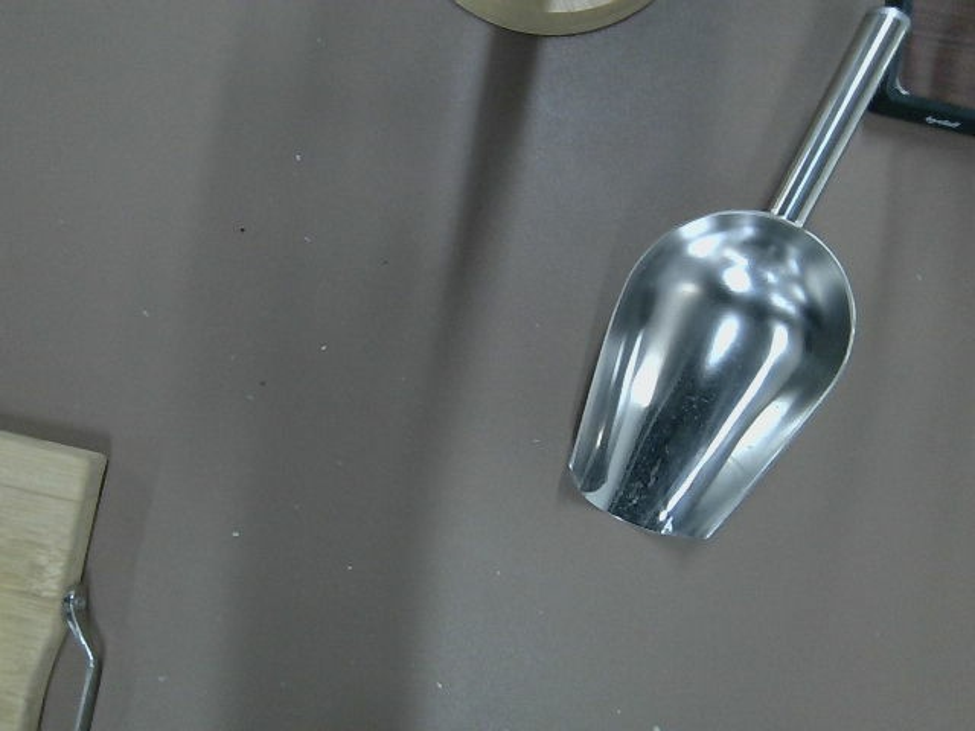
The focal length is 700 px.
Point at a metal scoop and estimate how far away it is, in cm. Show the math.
Pixel: (718, 389)
Endpoints: (698, 219), (852, 341)
Size in the image = sqrt((852 - 698)^2 + (341 - 219)^2) = 196 px
True size: about 8.1 cm
Depth = focal length * true size / size in the image = 700 * 8.1 / 196 = 28.9 cm
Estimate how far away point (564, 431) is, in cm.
33.5
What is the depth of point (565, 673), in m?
0.331
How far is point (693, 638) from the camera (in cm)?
33.2
